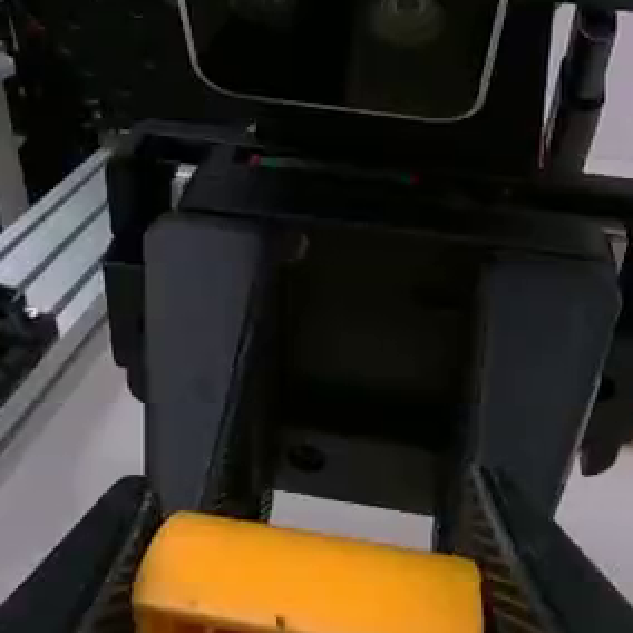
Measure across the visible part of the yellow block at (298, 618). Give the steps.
Real span ~ 3.0 cm
Edge pixels: (137, 618), (480, 618)
Span in the image = 480 - 137 = 343 px
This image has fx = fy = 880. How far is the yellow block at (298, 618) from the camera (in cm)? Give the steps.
Depth = focal length * real span / span in the image = 880 * 3.0 / 343 = 7.7 cm
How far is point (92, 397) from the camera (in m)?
0.554
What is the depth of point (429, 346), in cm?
15.2
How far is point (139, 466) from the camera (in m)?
0.494
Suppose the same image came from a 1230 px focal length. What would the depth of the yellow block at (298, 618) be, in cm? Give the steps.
Depth = focal length * real span / span in the image = 1230 * 3.0 / 343 = 10.8 cm
